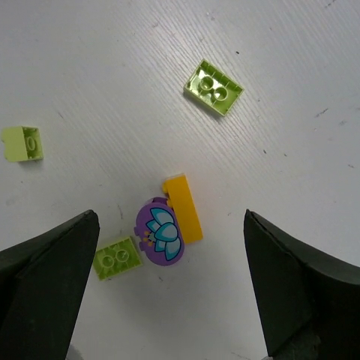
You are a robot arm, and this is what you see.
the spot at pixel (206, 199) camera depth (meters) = 0.306
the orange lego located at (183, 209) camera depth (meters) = 0.276
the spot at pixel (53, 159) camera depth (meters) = 0.301
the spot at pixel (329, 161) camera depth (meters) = 0.301
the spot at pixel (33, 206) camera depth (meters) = 0.307
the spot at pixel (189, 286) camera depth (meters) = 0.318
